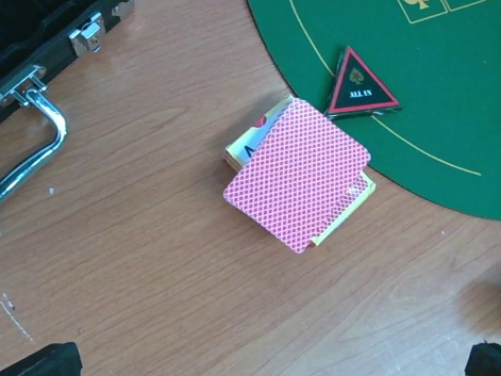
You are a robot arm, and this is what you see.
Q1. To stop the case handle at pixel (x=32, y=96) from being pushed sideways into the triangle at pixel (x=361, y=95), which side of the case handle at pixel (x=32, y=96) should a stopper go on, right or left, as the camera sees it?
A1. right

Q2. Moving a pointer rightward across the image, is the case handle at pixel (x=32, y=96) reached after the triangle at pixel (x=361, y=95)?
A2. no

